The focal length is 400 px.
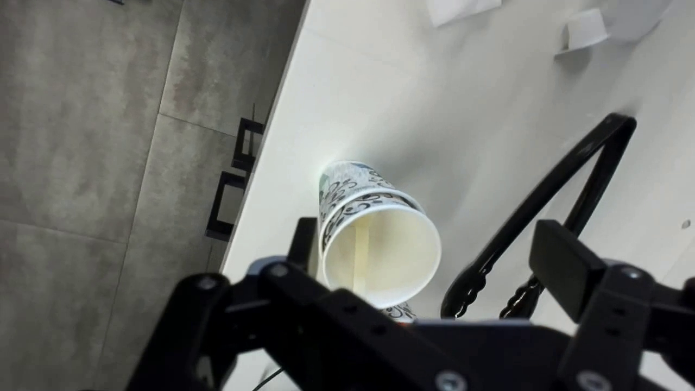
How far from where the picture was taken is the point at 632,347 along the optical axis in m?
0.080

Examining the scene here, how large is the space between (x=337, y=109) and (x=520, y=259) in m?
0.306

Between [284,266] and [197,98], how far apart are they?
45.65 inches

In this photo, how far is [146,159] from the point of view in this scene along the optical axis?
119.5cm

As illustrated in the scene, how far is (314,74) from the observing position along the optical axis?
0.357 meters

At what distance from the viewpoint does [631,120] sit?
417 millimetres

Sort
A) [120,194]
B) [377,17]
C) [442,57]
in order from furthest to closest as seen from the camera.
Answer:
[120,194] → [442,57] → [377,17]

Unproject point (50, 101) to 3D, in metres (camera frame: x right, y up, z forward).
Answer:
(-0.815, 0.260, 1.083)

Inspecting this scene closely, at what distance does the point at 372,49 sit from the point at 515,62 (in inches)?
5.74

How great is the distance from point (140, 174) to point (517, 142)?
3.709 ft

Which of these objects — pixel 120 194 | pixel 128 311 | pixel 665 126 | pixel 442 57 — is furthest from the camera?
pixel 128 311

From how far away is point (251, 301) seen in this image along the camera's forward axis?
4.35 inches

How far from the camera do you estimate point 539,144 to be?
43.6 centimetres

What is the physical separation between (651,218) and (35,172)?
1451mm

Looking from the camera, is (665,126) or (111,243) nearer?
(665,126)

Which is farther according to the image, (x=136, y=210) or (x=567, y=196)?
(x=136, y=210)

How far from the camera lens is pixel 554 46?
0.392m

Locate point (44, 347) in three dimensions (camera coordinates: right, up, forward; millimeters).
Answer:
(-1067, -524, 1391)

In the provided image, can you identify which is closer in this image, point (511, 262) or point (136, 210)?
point (511, 262)

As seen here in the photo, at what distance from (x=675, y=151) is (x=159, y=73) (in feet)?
3.770

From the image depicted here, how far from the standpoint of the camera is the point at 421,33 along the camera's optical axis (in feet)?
1.182

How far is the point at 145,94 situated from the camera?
1120mm

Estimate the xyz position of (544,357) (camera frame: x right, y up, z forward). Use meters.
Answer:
(0.042, -0.034, 0.085)
